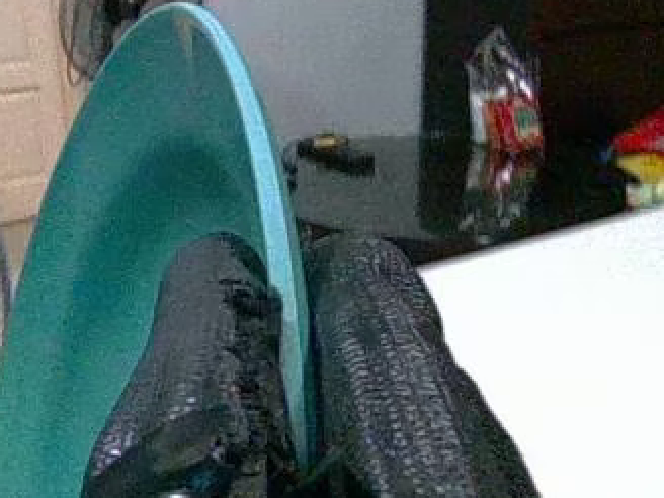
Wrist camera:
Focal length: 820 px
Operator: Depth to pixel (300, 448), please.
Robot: About 7.0cm.
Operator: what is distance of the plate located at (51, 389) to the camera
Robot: About 22.7cm.
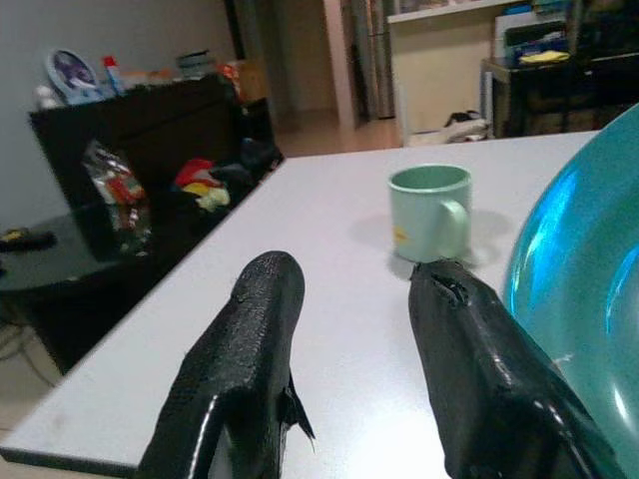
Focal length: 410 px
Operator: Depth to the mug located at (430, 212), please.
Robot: About 38.7cm.
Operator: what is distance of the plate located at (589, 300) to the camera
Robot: About 16.7cm.
